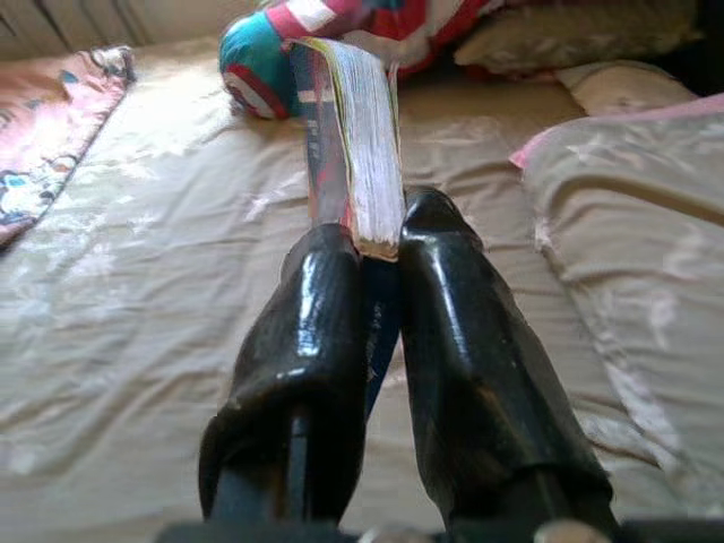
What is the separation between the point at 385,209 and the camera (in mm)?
85

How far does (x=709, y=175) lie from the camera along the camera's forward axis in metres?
0.475

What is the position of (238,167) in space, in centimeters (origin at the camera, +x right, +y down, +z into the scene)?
(-22.0, -18.2, 81.8)

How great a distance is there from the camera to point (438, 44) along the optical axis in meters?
0.834

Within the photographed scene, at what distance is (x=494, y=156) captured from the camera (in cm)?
72.9

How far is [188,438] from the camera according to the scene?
46.4 cm

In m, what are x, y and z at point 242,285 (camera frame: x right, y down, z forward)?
(-0.159, 0.024, 0.615)

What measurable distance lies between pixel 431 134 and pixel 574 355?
0.479 meters

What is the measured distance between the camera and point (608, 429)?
40.2cm

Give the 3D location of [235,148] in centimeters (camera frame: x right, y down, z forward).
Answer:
(-23.6, -22.9, 86.1)

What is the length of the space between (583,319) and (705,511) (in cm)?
20.3

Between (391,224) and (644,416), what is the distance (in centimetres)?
40.3

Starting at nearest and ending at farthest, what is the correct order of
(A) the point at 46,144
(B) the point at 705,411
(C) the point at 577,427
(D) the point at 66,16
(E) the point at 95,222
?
(C) the point at 577,427 < (B) the point at 705,411 < (E) the point at 95,222 < (A) the point at 46,144 < (D) the point at 66,16

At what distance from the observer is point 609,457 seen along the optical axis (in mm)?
386

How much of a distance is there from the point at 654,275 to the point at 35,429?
65.7 cm

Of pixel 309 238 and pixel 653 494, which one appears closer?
pixel 309 238

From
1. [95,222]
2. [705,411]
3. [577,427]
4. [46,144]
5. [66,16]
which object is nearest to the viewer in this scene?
[577,427]

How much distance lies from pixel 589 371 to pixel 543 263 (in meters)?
0.162

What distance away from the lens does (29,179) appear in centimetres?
85.2

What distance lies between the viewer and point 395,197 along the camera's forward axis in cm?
8.7

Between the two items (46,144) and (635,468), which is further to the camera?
(46,144)

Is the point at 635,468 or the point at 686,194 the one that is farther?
the point at 686,194

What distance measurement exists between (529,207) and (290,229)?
0.352m
